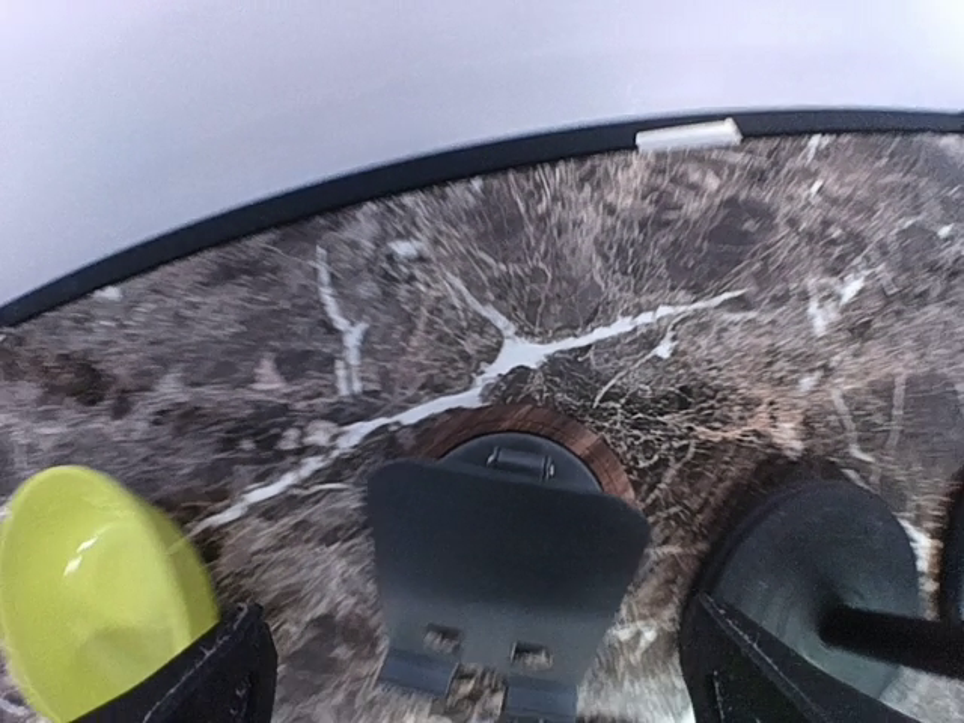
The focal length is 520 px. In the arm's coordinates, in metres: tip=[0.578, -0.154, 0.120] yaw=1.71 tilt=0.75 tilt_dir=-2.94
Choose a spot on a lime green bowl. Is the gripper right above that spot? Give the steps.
Lime green bowl: at (106, 588)
Where the gripper would land: (487, 615)
Error right in the image ≈ -0.172 m
Error up in the image ≈ -0.014 m, ignoring height (the point only appears above the landing spot because of the viewpoint)
Image right, in the arm's axes = (cos(yaw), sin(yaw)) = (cos(1.71), sin(1.71)) = (-0.139, 0.990)
Image up, in the arm's axes = (-sin(yaw), cos(yaw)) = (-0.990, -0.139)
Move = error right × image right + error up × image up = -0.172 × (-0.139, 0.990) + (-0.014) × (-0.990, -0.139) = (0.038, -0.168) m
Target = tip + move = (0.578, -0.154) + (0.038, -0.168) = (0.616, -0.322) m
Length of the move = √(0.038² + (-0.168)²) = 0.172 m
Lined up (within 0.02 m)? 0.172 ≥ 0.02, so no
